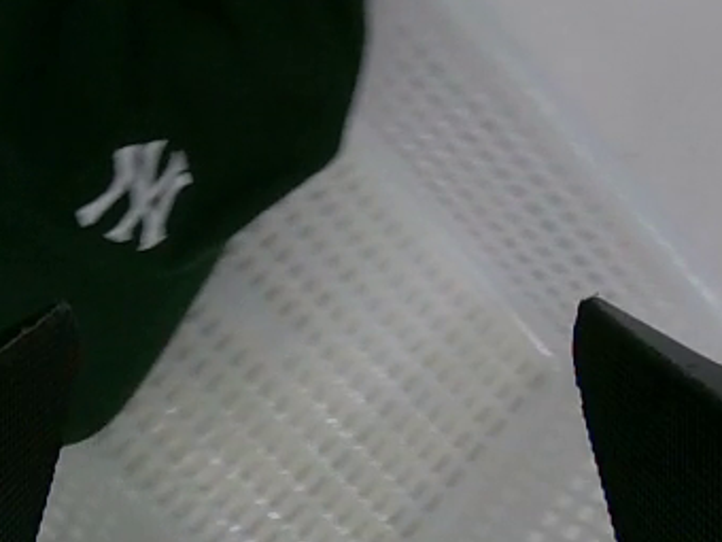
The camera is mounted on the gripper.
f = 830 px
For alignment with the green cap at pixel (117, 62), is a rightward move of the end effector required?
Nope

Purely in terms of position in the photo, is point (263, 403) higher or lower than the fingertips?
Lower

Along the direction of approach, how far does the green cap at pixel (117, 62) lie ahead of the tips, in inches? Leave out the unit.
4.8

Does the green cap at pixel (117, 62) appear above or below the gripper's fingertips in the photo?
Above

